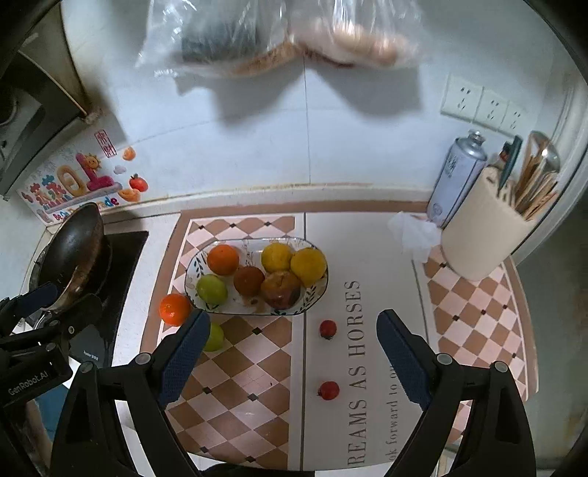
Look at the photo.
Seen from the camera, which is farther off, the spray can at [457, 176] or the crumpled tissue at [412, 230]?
crumpled tissue
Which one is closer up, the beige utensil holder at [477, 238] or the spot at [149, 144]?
beige utensil holder at [477, 238]
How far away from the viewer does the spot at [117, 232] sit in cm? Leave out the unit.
54.6
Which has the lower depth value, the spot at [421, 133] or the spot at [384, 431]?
spot at [384, 431]
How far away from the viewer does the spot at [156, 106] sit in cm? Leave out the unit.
31.3
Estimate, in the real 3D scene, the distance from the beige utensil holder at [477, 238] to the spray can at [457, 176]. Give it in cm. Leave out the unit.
13.1
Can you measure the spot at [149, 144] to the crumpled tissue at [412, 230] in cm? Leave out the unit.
60.9
